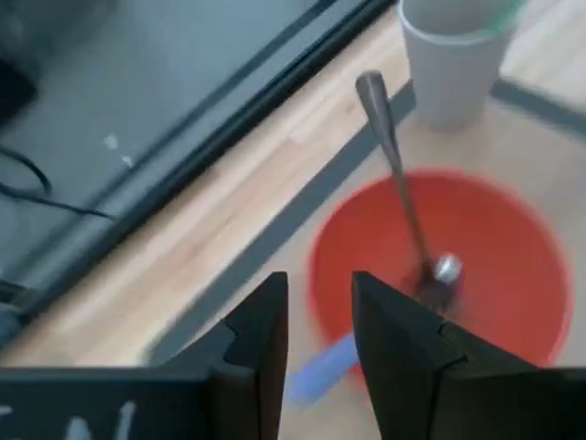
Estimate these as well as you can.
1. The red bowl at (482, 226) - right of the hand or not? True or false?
true
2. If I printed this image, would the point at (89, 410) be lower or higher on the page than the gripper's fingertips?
lower
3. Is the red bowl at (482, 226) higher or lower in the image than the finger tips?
higher
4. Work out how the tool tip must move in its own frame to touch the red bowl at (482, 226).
130 mm to the right, 43 mm down and 168 mm forward
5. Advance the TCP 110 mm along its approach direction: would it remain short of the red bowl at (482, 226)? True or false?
true
